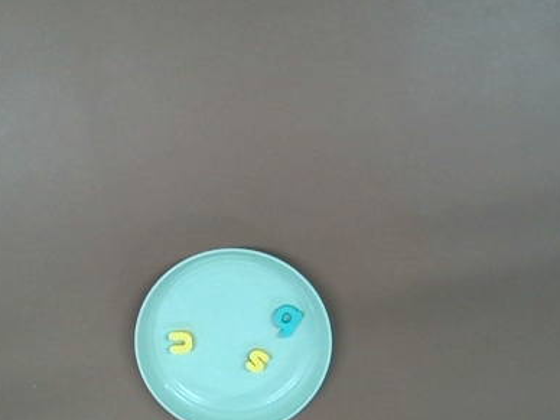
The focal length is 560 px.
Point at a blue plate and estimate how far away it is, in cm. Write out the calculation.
Location: (231, 332)
Edges: (134, 342), (331, 342)
Size in pixels = 331 - 134 = 197 px
Real size ~ 19.7 cm
Depth = focal length * real size / size in pixels = 560 * 19.7 / 197 = 56.0 cm
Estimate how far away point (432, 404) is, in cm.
58.9
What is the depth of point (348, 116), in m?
0.537
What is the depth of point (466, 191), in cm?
54.7
